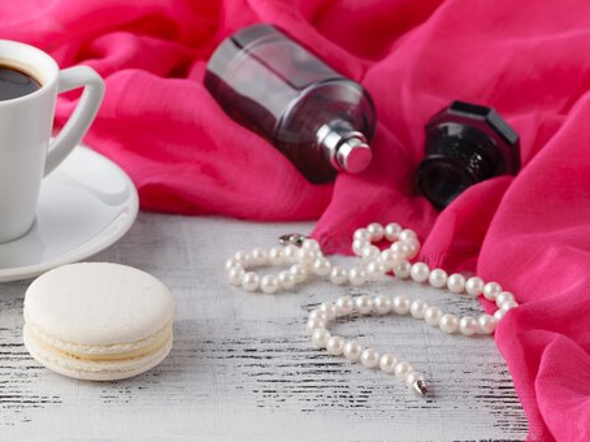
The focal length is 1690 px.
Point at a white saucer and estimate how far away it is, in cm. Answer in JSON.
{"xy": [56, 229], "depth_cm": 64.3}
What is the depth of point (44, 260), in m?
0.62
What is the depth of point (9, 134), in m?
0.61
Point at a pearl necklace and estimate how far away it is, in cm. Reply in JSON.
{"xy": [368, 304], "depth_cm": 62.3}
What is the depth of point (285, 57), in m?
0.70
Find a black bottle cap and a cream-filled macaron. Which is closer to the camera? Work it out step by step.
Black bottle cap: at (465, 151), depth ≈ 67.9 cm
Cream-filled macaron: at (98, 320), depth ≈ 57.1 cm
Depths: 57.1 < 67.9
Closer: cream-filled macaron
